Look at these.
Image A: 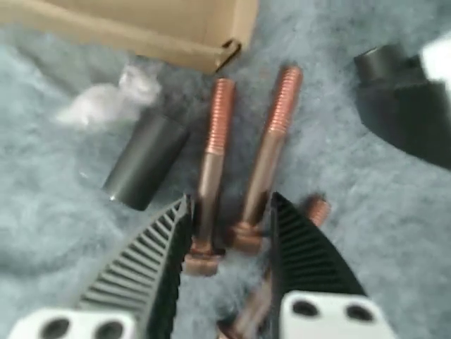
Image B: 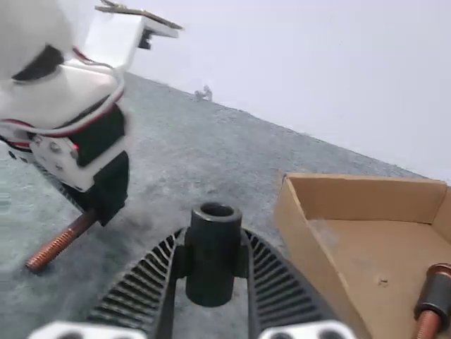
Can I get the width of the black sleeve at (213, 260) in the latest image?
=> 2.0 centimetres
